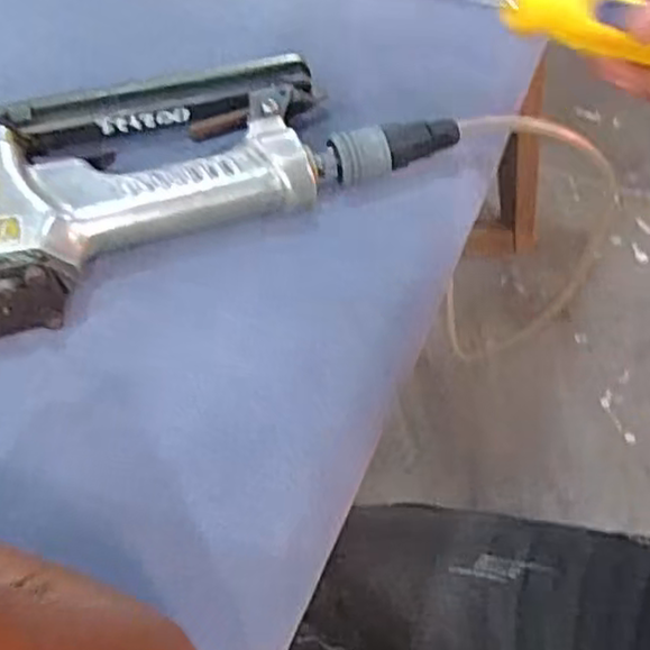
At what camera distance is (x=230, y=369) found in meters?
0.35

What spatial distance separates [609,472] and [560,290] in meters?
0.32

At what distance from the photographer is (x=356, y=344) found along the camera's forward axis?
0.37m

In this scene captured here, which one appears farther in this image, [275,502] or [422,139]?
[422,139]

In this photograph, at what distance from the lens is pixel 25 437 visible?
33.7cm

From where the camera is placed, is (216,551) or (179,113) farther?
(179,113)

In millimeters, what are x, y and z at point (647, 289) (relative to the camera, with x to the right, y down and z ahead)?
(545, -59, 1281)

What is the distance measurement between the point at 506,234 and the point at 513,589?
34.72 inches

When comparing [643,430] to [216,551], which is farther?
[643,430]

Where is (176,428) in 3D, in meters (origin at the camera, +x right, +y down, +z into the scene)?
(-0.060, 0.042, 0.339)

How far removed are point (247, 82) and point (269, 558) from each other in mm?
248

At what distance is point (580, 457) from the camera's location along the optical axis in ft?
3.67

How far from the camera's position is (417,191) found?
16.66 inches

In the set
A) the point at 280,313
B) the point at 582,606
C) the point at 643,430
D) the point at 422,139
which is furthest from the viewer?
the point at 643,430

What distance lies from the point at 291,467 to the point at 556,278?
1.06 metres

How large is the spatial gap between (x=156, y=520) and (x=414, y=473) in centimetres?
77.6

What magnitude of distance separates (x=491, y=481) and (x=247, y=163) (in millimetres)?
794

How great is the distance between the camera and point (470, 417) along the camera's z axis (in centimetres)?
113.7

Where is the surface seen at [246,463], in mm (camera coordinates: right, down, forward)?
(-31, 56, 332)

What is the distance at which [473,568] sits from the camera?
0.53m

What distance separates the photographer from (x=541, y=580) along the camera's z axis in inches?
20.00

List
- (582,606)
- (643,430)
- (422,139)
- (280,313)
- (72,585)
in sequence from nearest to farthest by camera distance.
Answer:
(72,585) < (280,313) < (422,139) < (582,606) < (643,430)

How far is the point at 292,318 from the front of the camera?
0.37m
